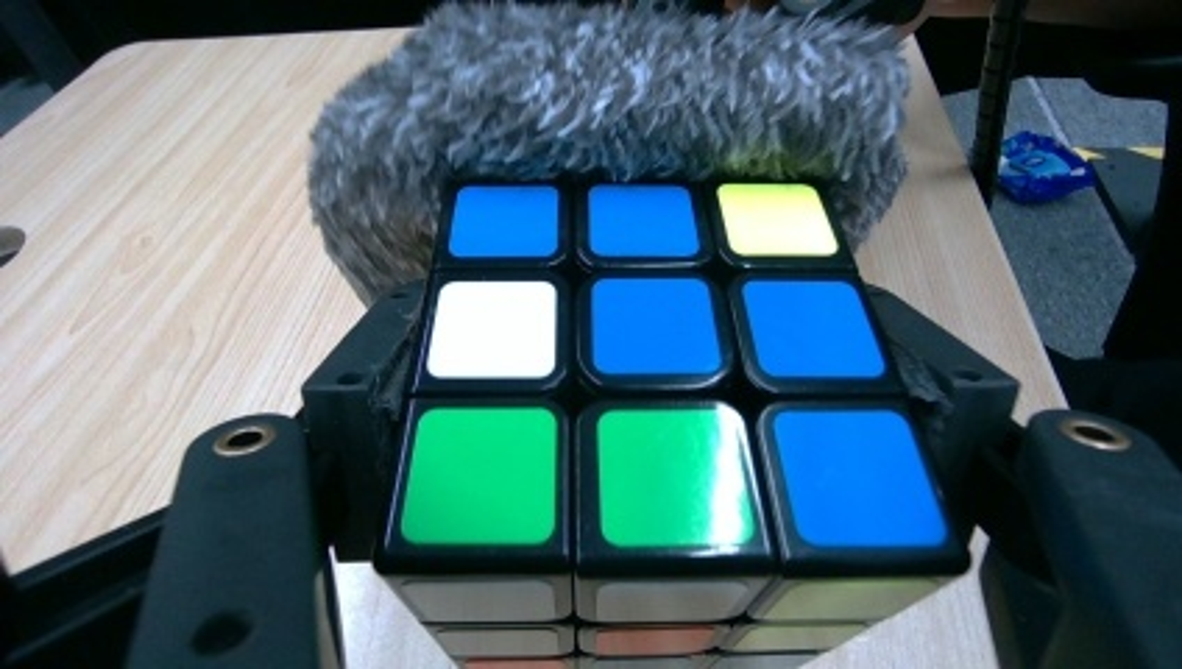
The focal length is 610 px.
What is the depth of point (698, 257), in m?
0.084
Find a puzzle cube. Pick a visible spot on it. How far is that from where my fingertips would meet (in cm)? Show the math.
Where the fingertips would meet: pixel (645, 345), depth ≈ 11.2 cm
Puzzle cube: pixel (667, 374), depth ≈ 7.4 cm
Forward = object depth − fingertip depth = 7.4 − 11.2 = -3.8 cm
Right of the fingertips ≈ -0.1 cm
Down from the fingertips ≈ 0.3 cm
Distance = √(forward² + right² + down²) = √((-3.8)² + (-0.1)² + 0.3²) = 3.8 cm
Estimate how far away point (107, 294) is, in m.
0.297
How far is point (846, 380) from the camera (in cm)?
7.4
